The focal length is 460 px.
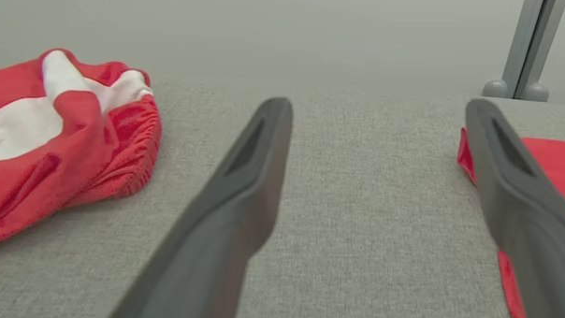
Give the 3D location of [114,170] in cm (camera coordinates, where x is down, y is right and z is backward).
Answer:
(0.5, -9.2, -29.0)

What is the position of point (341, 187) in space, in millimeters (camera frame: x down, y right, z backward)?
(19, 39, -306)

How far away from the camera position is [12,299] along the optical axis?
0.255m

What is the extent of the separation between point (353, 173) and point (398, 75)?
0.445m

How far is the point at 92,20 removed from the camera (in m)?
0.747

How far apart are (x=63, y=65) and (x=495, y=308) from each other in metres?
0.288

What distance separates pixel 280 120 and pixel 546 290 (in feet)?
0.190

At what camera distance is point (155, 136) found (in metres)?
0.325

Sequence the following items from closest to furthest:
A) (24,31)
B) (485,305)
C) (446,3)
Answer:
1. (485,305)
2. (446,3)
3. (24,31)

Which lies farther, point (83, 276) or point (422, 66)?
point (422, 66)

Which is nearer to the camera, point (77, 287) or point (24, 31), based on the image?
point (77, 287)

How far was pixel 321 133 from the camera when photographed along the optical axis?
35.8 cm

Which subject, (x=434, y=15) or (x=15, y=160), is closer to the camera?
(x=15, y=160)

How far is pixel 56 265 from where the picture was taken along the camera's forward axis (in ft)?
0.885

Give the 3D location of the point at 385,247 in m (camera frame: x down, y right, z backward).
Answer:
(0.050, 0.058, -0.264)

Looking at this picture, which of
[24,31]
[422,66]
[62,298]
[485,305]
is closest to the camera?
[485,305]

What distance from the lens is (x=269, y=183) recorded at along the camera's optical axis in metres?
0.088

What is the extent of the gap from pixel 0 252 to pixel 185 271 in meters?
0.242

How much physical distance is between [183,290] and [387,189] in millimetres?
245

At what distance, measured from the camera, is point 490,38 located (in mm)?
649

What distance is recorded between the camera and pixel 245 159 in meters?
0.091

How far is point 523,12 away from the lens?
24.24 inches

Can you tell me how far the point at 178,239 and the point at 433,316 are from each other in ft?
0.617
